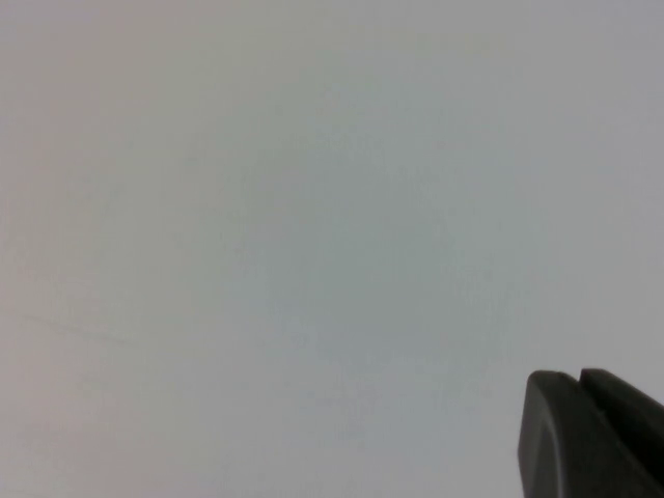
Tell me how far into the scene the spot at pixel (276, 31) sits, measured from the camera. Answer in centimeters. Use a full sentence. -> The spot at pixel (276, 31) lies at roughly 34.9 centimeters from the camera.
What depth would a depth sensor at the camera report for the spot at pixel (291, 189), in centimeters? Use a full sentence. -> The spot at pixel (291, 189) sits 35.0 centimeters from the camera.
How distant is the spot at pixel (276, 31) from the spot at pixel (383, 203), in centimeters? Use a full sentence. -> The spot at pixel (276, 31) lies at a distance from the spot at pixel (383, 203) of about 11.2 centimeters.
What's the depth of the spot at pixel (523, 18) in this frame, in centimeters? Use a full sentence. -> The spot at pixel (523, 18) is at a depth of 34.7 centimeters.
